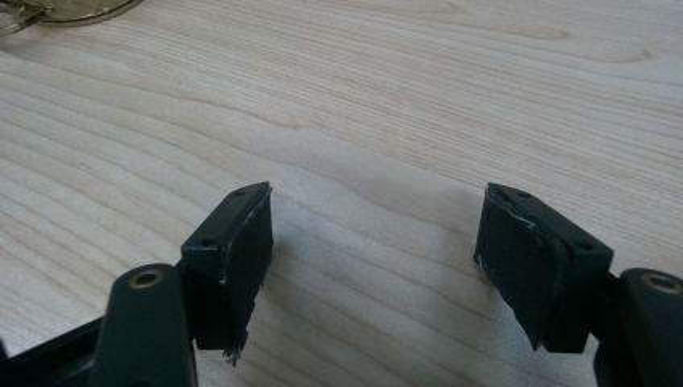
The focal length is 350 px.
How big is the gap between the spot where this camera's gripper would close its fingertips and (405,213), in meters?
0.01

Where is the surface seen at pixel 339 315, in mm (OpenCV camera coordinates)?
(-1, 35, 100)

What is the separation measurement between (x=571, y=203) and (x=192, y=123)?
0.456 ft

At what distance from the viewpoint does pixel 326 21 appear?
0.16 metres

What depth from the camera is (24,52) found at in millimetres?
154

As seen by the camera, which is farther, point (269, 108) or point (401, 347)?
point (269, 108)

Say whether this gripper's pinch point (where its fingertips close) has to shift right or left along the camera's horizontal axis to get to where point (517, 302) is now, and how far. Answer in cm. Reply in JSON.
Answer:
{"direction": "right", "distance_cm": 2.8}

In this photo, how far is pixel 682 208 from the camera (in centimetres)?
11.5

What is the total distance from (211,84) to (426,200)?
98mm

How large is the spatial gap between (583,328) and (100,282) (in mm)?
123

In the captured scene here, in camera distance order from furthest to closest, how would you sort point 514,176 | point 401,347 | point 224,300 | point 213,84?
1. point 213,84
2. point 514,176
3. point 401,347
4. point 224,300

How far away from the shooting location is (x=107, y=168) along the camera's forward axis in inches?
4.90

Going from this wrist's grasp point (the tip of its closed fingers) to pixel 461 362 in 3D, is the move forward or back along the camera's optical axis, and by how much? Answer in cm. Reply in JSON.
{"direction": "back", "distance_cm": 1.9}

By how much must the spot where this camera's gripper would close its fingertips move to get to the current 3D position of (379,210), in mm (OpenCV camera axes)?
(4, -1, 4)

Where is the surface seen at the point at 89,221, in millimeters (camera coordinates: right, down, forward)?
(-83, 9, 114)

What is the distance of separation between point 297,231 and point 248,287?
0.04 meters

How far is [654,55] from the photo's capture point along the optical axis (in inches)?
5.97

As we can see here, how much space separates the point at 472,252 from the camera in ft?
0.36

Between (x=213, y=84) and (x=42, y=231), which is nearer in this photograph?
(x=42, y=231)

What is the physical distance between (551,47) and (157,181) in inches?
6.78

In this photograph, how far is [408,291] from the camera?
0.10 m

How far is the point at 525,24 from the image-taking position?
16.2cm

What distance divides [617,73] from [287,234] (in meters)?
0.15

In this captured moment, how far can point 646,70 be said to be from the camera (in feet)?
0.48

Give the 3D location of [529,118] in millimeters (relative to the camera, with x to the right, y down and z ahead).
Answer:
(73, -29, 135)

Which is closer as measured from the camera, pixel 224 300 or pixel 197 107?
pixel 224 300

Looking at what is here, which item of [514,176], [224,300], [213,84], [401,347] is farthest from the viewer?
[213,84]
